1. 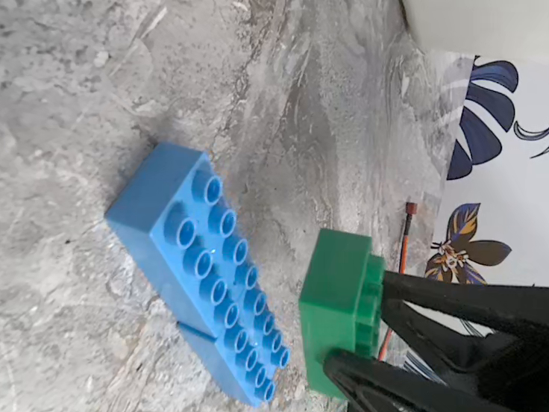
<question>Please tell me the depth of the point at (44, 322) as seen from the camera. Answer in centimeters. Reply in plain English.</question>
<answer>Around 14cm.</answer>
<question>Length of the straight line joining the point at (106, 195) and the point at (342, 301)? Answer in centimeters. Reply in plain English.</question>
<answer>Somewhere around 10cm.</answer>
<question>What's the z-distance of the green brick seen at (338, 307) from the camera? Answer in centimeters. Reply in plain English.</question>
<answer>Maybe 19cm.</answer>
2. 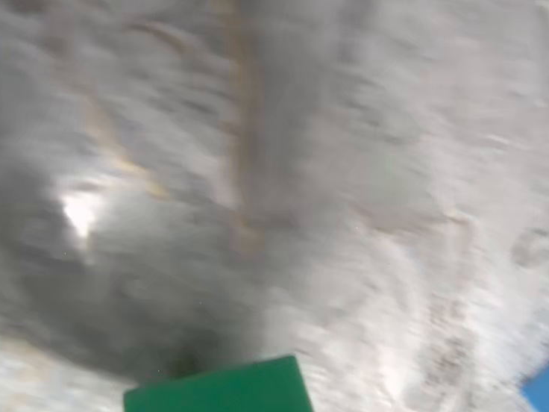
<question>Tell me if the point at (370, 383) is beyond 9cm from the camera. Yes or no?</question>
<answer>yes</answer>
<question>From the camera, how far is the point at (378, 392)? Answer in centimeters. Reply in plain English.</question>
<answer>About 15cm from the camera.</answer>
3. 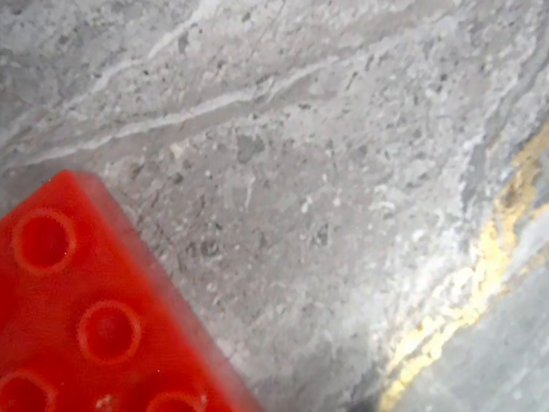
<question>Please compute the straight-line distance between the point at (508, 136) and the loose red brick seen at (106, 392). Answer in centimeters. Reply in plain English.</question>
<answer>Looks like 9cm.</answer>
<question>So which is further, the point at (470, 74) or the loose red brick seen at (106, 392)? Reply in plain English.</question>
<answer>That's the point at (470, 74).</answer>
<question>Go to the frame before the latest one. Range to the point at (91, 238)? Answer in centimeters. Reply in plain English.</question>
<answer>I'd estimate 8cm.</answer>
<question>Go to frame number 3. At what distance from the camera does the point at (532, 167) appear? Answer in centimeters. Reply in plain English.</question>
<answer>The camera is 10cm from the point at (532, 167).</answer>
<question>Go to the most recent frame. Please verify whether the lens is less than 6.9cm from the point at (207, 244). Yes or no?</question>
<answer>no</answer>
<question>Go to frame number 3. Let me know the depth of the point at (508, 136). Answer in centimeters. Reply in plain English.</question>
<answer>Depth: 10cm.</answer>
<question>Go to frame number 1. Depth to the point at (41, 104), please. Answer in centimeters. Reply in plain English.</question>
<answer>Depth: 12cm.</answer>
